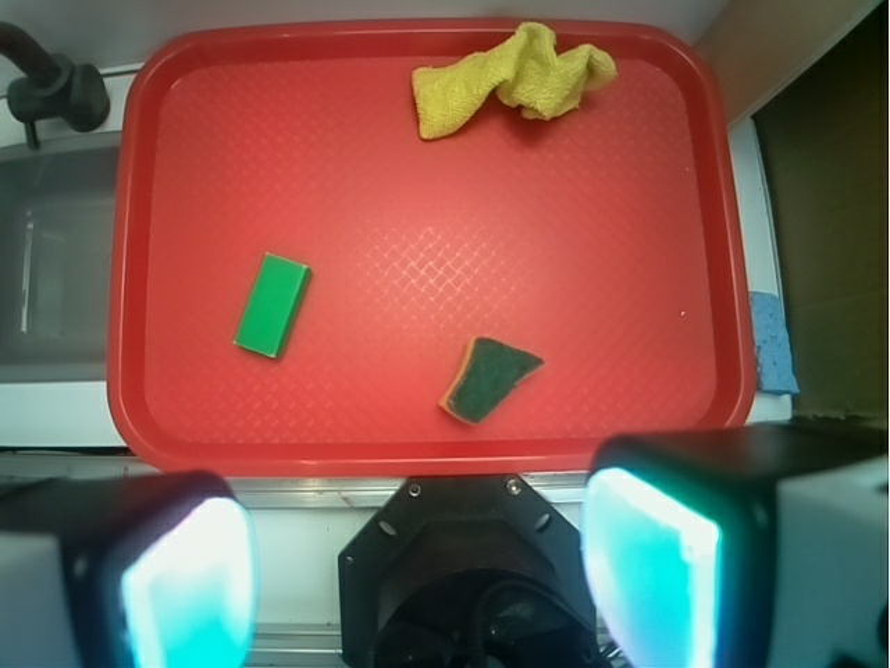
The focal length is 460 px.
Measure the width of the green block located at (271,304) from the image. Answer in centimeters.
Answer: 3.1 centimeters
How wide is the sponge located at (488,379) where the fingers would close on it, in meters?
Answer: 0.034 meters
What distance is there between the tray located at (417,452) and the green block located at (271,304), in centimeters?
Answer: 13.1 centimeters
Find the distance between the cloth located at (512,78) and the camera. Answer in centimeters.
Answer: 27.7 centimeters
